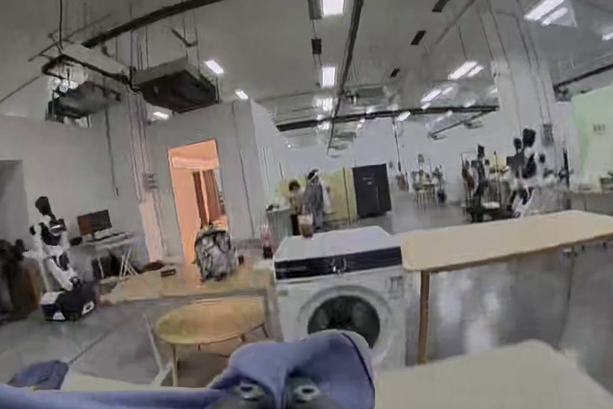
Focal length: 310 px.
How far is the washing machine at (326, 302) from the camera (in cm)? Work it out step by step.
Real size ~ 59.5 cm
Edge pixels: (277, 308), (405, 294)
Apparent size = sqrt((405 - 277)**2 + (308 - 294)**2) = 129 px
Distance from the camera = focal length * real size / apparent size = 310 * 59.5 / 129 = 143.0 cm
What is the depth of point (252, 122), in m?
6.204
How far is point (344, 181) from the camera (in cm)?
743.2
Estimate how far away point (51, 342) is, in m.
2.691
